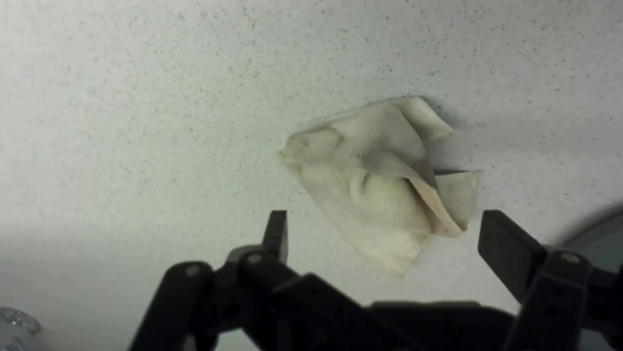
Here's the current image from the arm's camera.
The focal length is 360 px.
<question>Let's figure out how wide the cloth at (375,195) is.
A: 143 millimeters
B: 216 millimeters</question>
<answer>A</answer>
